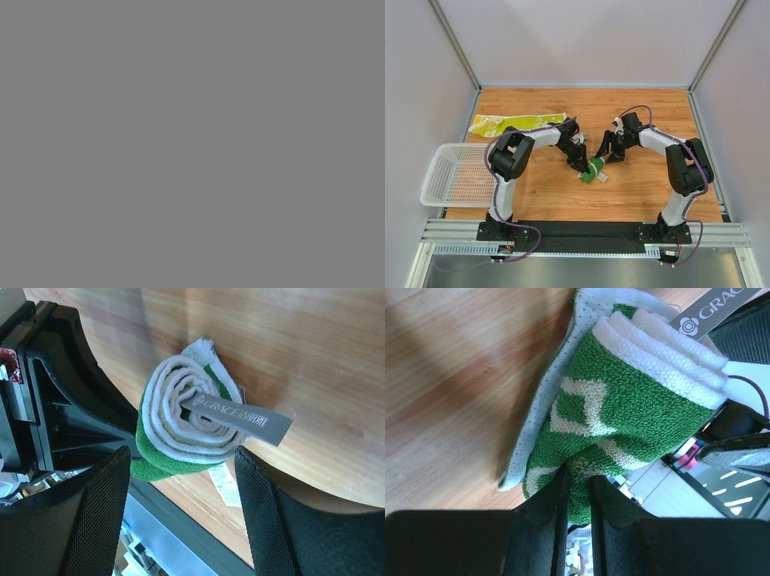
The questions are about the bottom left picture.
Prompt: So how far is the white care tag at pixel (x=223, y=483) from the grey label at pixel (x=243, y=418)?
(A) 126 mm
(B) 67 mm
Response: A

Prompt: the grey label at pixel (x=243, y=418) how wide
(A) 26 mm
(B) 13 mm
(C) 54 mm
(D) 109 mm
Response: B

Prompt: I'd like the distance from the camera to the grey label at pixel (x=243, y=418).
(A) 124 mm
(B) 41 mm
(C) 71 mm
Response: A

